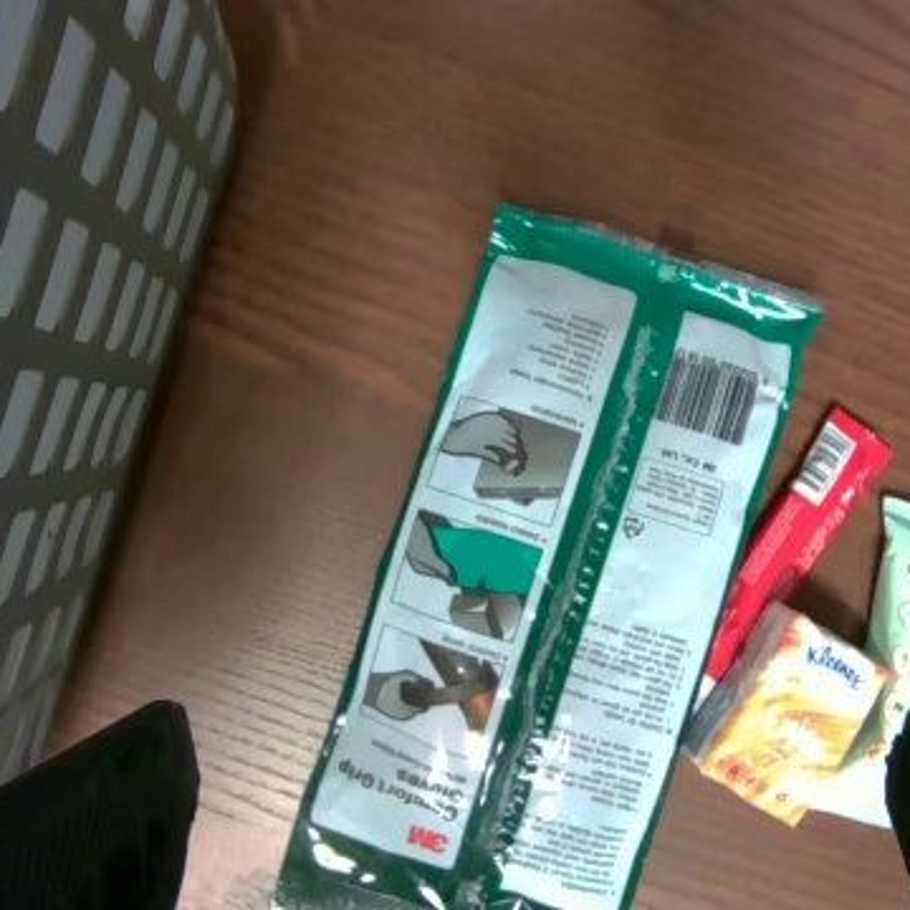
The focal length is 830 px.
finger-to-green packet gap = 22.8 cm
